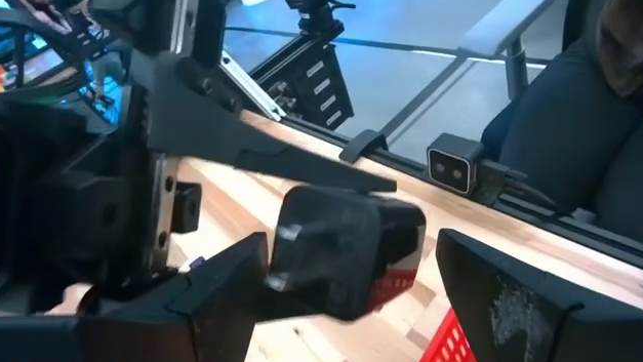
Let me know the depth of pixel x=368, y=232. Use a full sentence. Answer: Pixel x=368, y=232 appears at a camera distance of 8.0 cm.
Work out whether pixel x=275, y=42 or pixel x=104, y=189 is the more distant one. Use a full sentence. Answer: Of pixel x=275, y=42 and pixel x=104, y=189, the one with the larger depth is pixel x=275, y=42.
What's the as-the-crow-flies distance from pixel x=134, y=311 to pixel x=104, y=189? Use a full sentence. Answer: The distance of pixel x=134, y=311 from pixel x=104, y=189 is about 5.6 cm.
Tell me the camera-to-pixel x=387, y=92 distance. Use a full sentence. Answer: Pixel x=387, y=92 appears at a camera distance of 204.5 cm.
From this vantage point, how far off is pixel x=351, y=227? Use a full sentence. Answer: In this image, the depth of pixel x=351, y=227 is roughly 8.2 cm.
